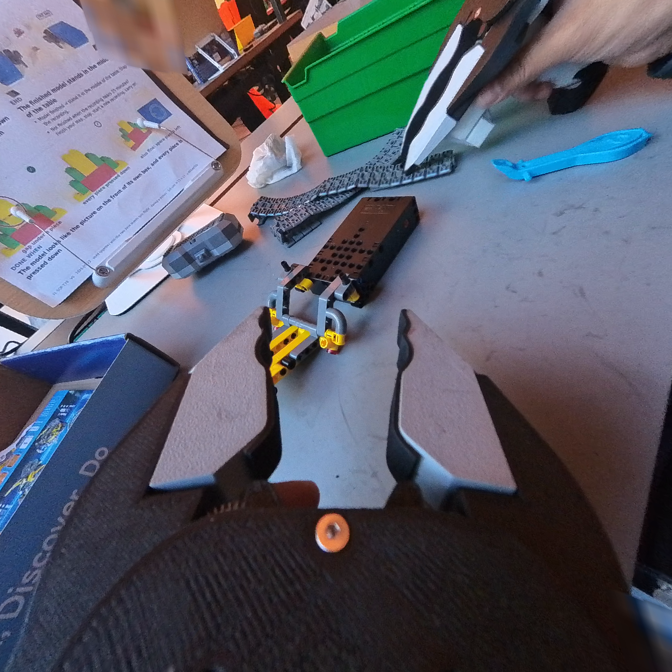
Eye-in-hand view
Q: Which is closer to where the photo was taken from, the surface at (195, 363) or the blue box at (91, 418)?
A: Looking at the surface at (195, 363) and the blue box at (91, 418), what sits nearer the lens is the blue box at (91, 418).
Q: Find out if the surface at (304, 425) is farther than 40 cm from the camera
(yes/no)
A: No.
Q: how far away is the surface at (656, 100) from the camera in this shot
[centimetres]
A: The distance between the lens and the surface at (656, 100) is 22.3 cm.
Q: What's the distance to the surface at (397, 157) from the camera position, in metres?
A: The depth of the surface at (397, 157) is 0.319 m.
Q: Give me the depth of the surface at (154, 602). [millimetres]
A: The z-distance from the camera to the surface at (154, 602) is 42 mm.
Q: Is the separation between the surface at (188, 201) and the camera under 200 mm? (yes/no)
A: No.
